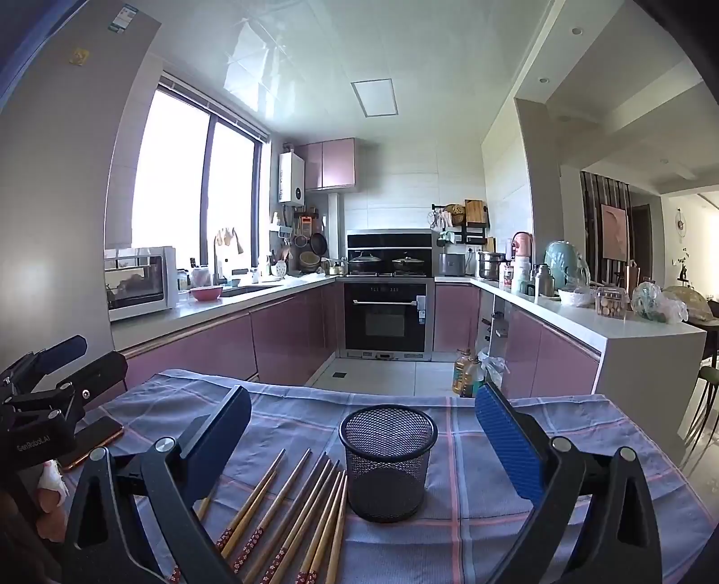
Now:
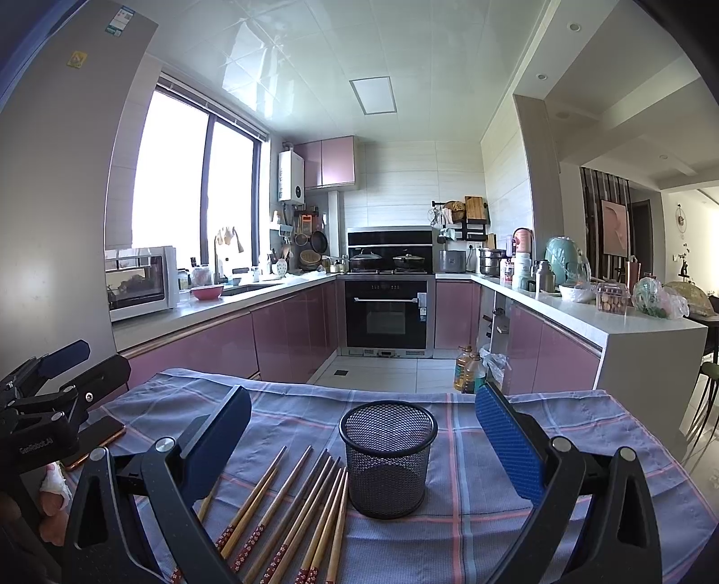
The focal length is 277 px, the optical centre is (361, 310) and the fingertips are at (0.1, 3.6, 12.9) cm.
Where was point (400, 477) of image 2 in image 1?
[399, 481]
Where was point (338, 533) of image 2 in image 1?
[337, 537]
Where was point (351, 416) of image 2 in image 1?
[351, 419]
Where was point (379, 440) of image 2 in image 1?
[378, 443]
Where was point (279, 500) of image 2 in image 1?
[278, 503]
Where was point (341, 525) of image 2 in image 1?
[340, 529]
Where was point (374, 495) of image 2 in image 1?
[373, 499]
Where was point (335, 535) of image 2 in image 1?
[334, 538]
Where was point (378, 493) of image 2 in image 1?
[377, 497]
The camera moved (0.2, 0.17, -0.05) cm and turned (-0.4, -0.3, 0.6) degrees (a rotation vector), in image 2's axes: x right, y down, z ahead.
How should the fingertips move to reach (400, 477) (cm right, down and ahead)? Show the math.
Same point in image 1: (399, 481)
Lens distortion: too large to triangulate
Depth ≈ 20.5 cm
Right of the camera ≈ 3.4 cm
Down from the camera ≈ 14.4 cm
From the fingertips = (right, down, depth) − fingertips = (3.4, 14.4, 20.5) − (0.1, 3.6, 12.9) = (3.3, 10.8, 7.6) cm
Between the fingers? no
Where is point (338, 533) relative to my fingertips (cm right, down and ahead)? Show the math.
Same point in image 1: (337, 537)
Lens distortion: too large to triangulate
Depth ≈ 19.2 cm
Right of the camera ≈ -2.1 cm
Down from the camera ≈ 20.6 cm
From the fingertips = (right, down, depth) − fingertips = (-2.1, 20.6, 19.2) − (0.1, 3.6, 12.9) = (-2.2, 17.0, 6.3) cm
Between the fingers? no
